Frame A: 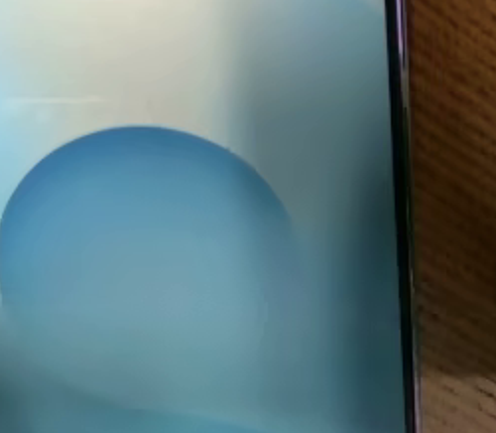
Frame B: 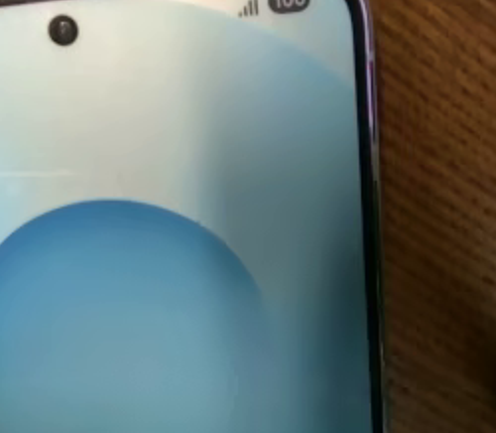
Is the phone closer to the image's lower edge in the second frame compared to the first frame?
yes

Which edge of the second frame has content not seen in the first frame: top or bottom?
top

